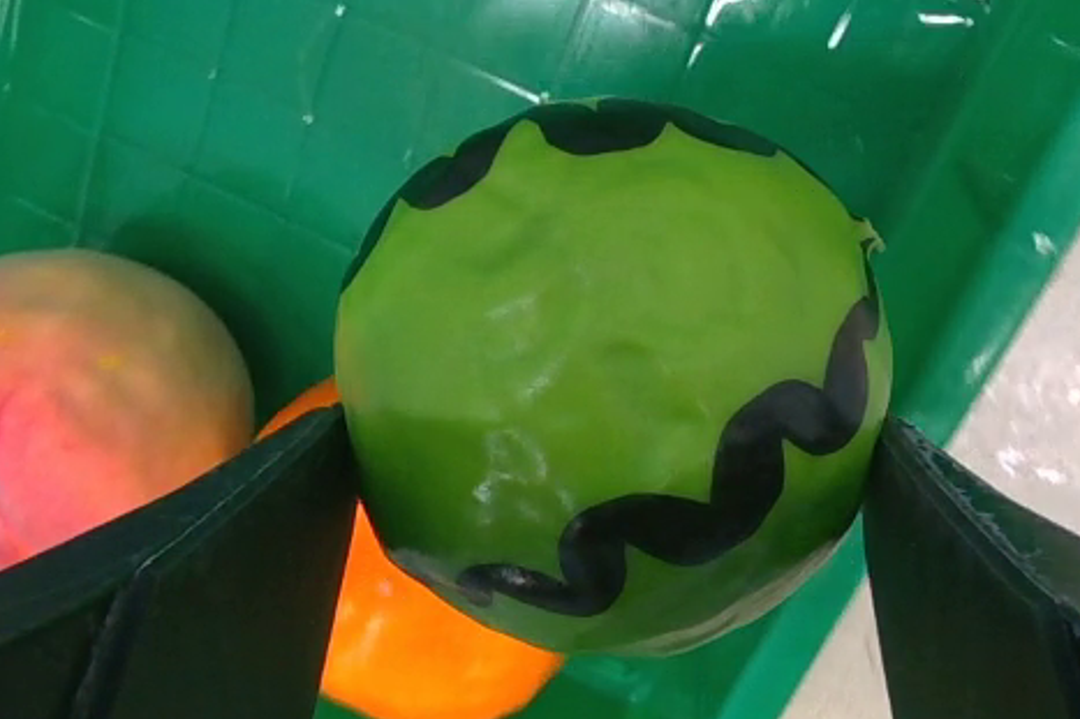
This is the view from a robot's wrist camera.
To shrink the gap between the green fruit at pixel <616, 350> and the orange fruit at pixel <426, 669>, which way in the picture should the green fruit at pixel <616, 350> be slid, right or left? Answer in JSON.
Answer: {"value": "left"}
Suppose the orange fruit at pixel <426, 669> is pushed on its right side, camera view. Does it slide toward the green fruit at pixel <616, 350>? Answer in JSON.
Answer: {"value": "no"}
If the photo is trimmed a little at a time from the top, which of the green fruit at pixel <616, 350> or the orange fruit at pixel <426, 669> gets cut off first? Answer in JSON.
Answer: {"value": "the green fruit"}
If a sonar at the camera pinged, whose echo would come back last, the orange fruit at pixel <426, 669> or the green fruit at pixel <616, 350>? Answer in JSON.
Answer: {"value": "the orange fruit"}
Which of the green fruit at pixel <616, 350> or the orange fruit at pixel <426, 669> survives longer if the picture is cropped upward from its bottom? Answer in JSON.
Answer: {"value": "the green fruit"}
